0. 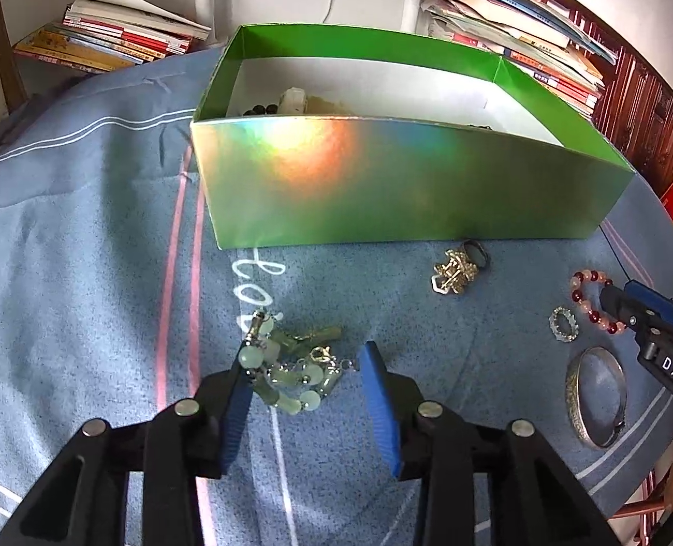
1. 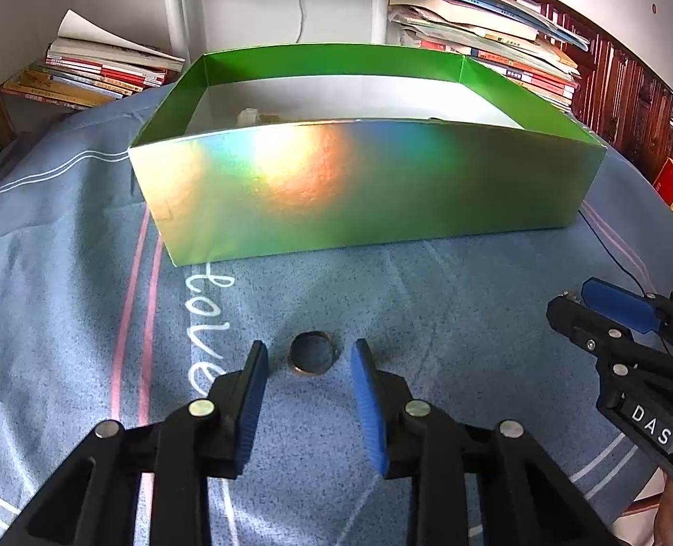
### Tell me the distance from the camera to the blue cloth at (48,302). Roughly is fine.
roughly 13 cm

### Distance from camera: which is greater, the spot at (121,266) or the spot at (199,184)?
the spot at (121,266)

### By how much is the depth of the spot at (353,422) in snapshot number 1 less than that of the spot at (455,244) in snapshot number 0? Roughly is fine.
6 cm

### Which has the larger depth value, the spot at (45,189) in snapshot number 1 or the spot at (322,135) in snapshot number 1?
the spot at (45,189) in snapshot number 1

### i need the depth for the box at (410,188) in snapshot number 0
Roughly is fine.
roughly 14 cm

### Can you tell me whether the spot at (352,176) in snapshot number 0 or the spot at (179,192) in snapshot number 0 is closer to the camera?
the spot at (352,176) in snapshot number 0

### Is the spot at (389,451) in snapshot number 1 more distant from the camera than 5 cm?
yes

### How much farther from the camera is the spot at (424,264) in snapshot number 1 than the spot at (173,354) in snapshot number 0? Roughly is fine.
5 cm

